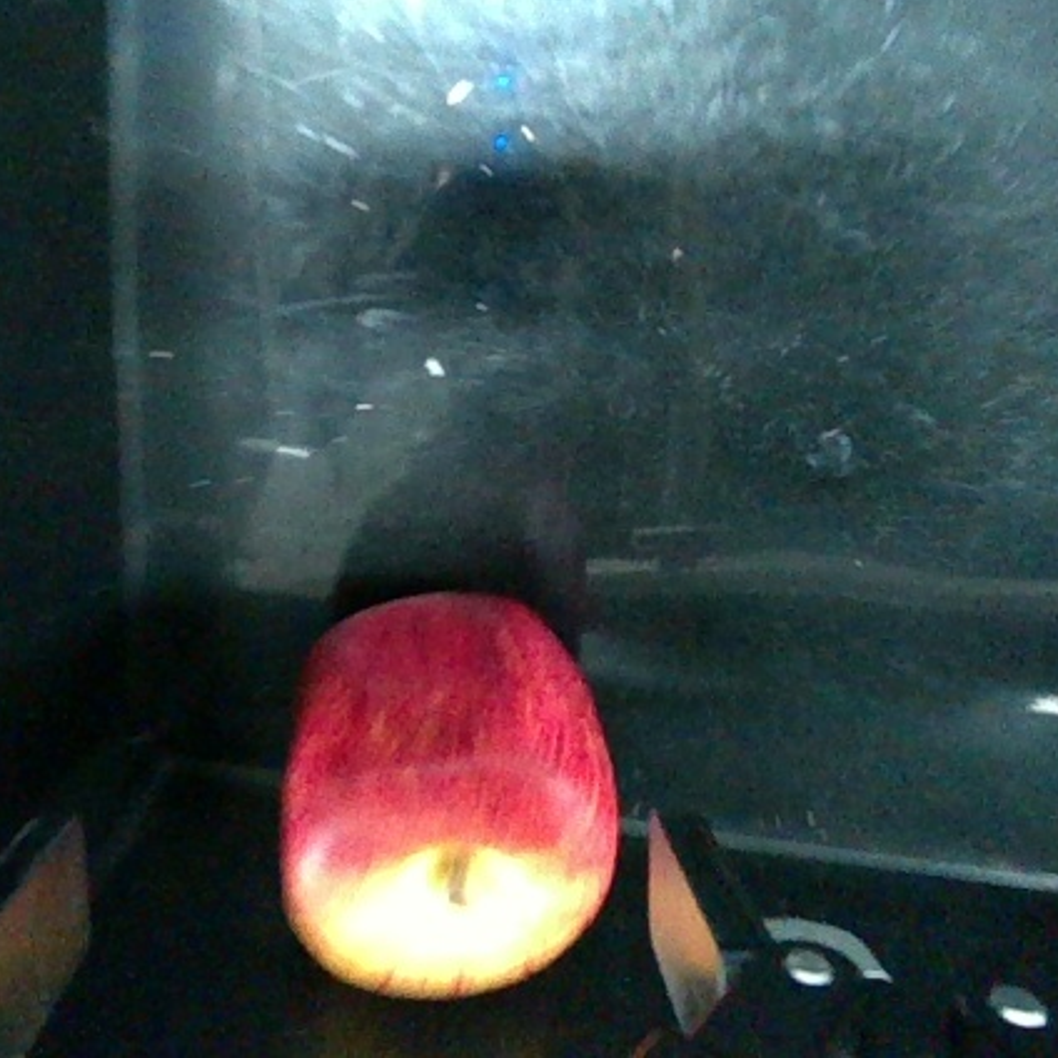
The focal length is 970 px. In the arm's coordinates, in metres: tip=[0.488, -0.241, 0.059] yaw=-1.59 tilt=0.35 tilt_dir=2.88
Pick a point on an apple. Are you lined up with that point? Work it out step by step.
Apple: pixel (452, 809)
Spot straight below the gripper: (379, 803)
Error right in the image ≈ 0.013 m
Error up in the image ≈ -0.001 m
Image right, in the arm's axes = (cos(yaw), sin(yaw)) = (cos(-1.59), sin(-1.59)) = (-0.019, -1.000)
Image up, in the arm's axes = (-sin(yaw), cos(yaw)) = (1.000, -0.019)
Move = error right * image right + error up * image up = 0.013 * (-0.019, -1.000) + (-0.001) * (1.000, -0.019) = (-0.001, -0.013) m
New position = tip + move = (0.488, -0.241) + (-0.001, -0.013) = (0.487, -0.254) m
Distance to move = sqrt((-0.001)^2 + (-0.013)^2) = 0.013 m
Lined up (within 0.02 m)? 0.013 < 0.02, so yes
